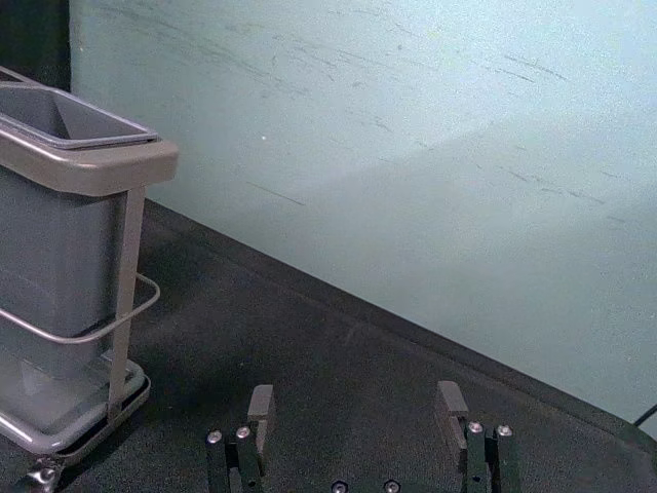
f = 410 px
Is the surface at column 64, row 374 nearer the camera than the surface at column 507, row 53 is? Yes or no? yes
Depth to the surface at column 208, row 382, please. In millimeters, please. 277 mm
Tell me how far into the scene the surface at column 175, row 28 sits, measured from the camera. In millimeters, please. 696 mm
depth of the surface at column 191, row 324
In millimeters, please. 317 mm
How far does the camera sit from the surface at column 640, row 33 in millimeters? 510 mm
